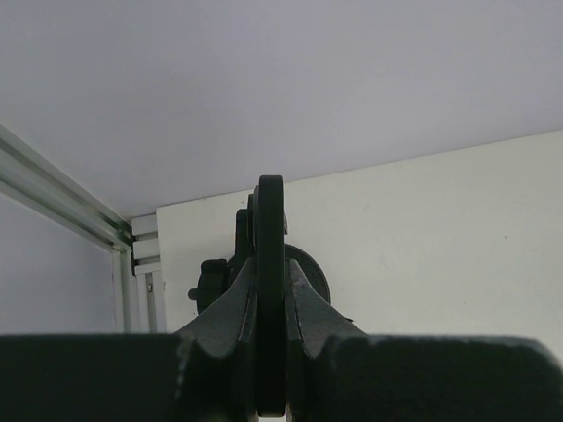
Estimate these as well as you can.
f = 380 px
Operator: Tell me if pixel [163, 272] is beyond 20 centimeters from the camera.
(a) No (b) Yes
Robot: (b) Yes
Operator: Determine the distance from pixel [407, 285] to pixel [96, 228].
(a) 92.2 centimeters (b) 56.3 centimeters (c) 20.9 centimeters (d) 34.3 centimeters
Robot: (d) 34.3 centimeters
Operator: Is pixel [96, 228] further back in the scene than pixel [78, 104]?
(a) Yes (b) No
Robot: (a) Yes
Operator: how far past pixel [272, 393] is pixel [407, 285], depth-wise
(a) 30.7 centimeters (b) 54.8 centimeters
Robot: (a) 30.7 centimeters
